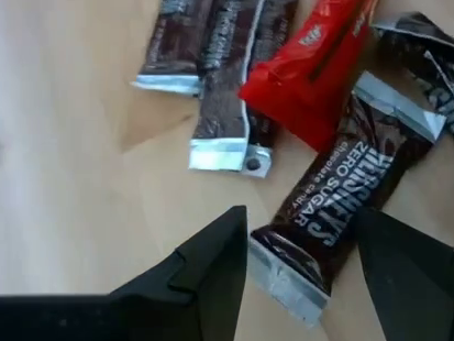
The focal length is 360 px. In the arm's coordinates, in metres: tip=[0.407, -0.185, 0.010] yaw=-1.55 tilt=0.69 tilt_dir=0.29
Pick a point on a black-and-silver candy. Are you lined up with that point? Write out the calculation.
Black-and-silver candy: pixel (340, 200)
Where the gripper would land, going straight down: (304, 221)
Offset right in the picture ≈ 0.011 m
Offset up in the picture ≈ 0.006 m
Picture right, in the arm's axes = (cos(yaw), sin(yaw)) = (cos(-1.55), sin(-1.55)) = (0.021, -1.000)
Picture up, in the arm's axes = (-sin(yaw), cos(yaw)) = (1.000, 0.021)
Move = offset right × picture right + offset up × picture up = 0.011 × (0.021, -1.000) + 0.006 × (1.000, 0.021) = (0.006, -0.011) m
New position = tip + move = (0.407, -0.185) + (0.006, -0.011) = (0.413, -0.196) m
Distance to move = √(0.006² + (-0.011)²) = 0.013 m
Lined up (within 0.02 m)? 0.013 < 0.02, so yes
